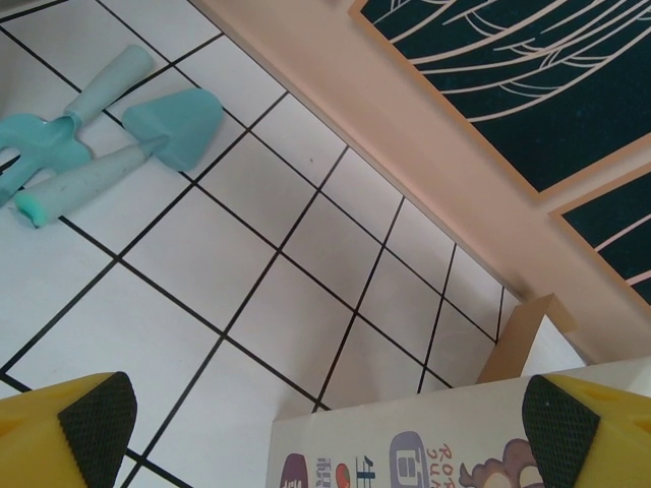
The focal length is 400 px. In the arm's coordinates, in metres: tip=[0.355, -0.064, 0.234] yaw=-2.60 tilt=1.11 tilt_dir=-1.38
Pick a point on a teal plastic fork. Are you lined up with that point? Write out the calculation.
Teal plastic fork: pixel (47, 154)
Spot straight below the gripper: (127, 448)
Gap right in the picture ≈ -0.104 m
Gap up in the picture ≈ 0.192 m
Picture right, in the arm's axes = (cos(yaw), sin(yaw)) = (cos(-2.60), sin(-2.60)) = (-0.857, -0.516)
Picture up, in the arm's axes = (-sin(yaw), cos(yaw)) = (0.516, -0.857)
Move = gap right · picture right + gap up · picture up = -0.104 · (-0.857, -0.516) + 0.192 · (0.516, -0.857) = (0.188, -0.111) m
Target = tip + move = (0.355, -0.064) + (0.188, -0.111) = (0.543, -0.175) m
Distance to move = √(0.188² + (-0.111)²) = 0.218 m
Lined up (within 0.02 m)? 0.218 ≥ 0.02, so no
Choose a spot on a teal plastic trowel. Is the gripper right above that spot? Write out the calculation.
Teal plastic trowel: pixel (168, 126)
Spot straight below the gripper: (127, 448)
Gap right in the picture ≈ -0.029 m (as if seen from straight overhead; perspective puts the point's pixel right of the landing spot)
Gap up in the picture ≈ 0.258 m
Picture right, in the arm's axes = (cos(yaw), sin(yaw)) = (cos(-2.60), sin(-2.60)) = (-0.857, -0.516)
Picture up, in the arm's axes = (-sin(yaw), cos(yaw)) = (0.516, -0.857)
Move = gap right · picture right + gap up · picture up = -0.029 · (-0.857, -0.516) + 0.258 · (0.516, -0.857) = (0.158, -0.206) m
Target = tip + move = (0.355, -0.064) + (0.158, -0.206) = (0.513, -0.270) m
Distance to move = √(0.158² + (-0.206)²) = 0.260 m
Lined up (within 0.02 m)? 0.260 ≥ 0.02, so no
